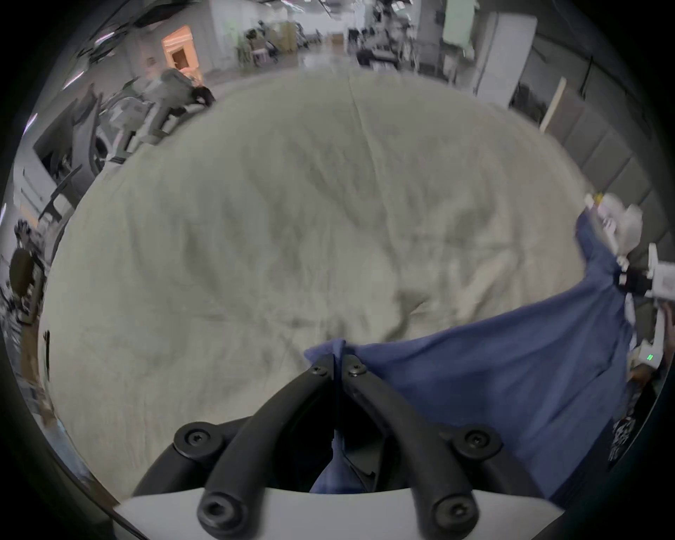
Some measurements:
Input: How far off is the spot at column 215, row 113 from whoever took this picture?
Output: 28.0 centimeters
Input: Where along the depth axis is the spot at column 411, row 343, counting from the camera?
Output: 11.6 centimeters
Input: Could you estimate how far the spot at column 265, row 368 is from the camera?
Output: 11.1 centimeters
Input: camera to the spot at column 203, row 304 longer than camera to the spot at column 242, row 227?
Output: nope
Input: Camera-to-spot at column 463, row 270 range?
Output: 14.3 centimeters
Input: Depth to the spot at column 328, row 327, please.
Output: 12.4 centimeters
